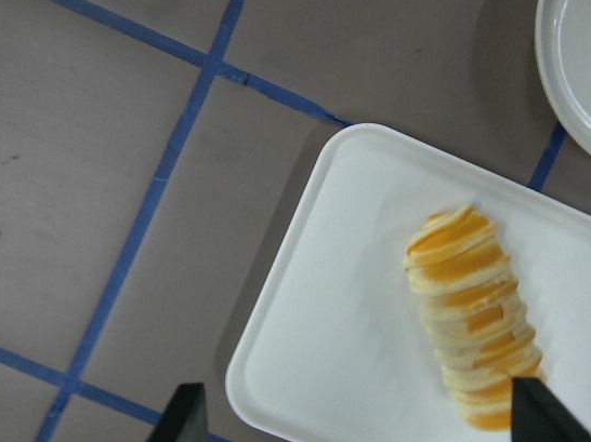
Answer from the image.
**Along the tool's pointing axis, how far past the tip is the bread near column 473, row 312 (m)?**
The approach depth from the fingertips to the bread near column 473, row 312 is about 0.148 metres.

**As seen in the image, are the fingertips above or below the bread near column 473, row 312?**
The fingertips appear below the bread near column 473, row 312 in the image.

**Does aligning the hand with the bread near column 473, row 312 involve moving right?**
yes

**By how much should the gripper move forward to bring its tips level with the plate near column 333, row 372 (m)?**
Looking down the gripper's axis, the fingertips are behind the plate near column 333, row 372 by 0.184 metres.

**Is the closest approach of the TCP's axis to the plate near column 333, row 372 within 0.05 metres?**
no

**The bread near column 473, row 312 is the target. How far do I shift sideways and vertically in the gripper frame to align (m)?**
The in-plane displacement from the gripper axis to the bread near column 473, row 312 amounts to 0.083 metres to the right and 0.022 metres down.

